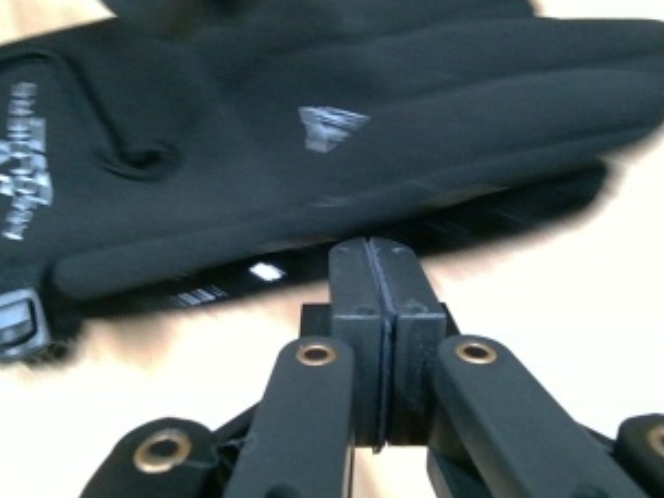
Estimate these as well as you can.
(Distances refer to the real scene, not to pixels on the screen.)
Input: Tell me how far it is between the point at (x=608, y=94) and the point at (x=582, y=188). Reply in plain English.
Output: Somewhere around 2.5 cm.
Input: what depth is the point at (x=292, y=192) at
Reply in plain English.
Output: It's about 12.1 cm away.
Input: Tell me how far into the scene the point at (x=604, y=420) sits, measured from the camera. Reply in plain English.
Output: Maybe 10.2 cm.
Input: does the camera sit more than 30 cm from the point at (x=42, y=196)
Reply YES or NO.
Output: NO
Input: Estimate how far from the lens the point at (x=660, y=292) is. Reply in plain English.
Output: About 12.0 cm.
